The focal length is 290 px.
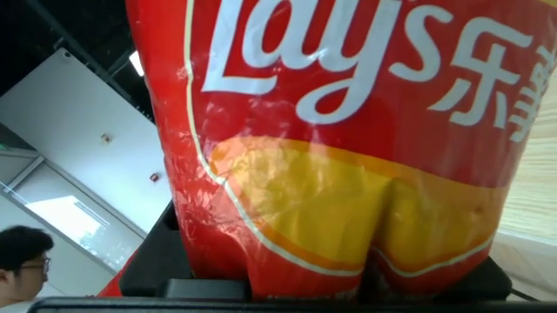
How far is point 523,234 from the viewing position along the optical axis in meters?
0.208
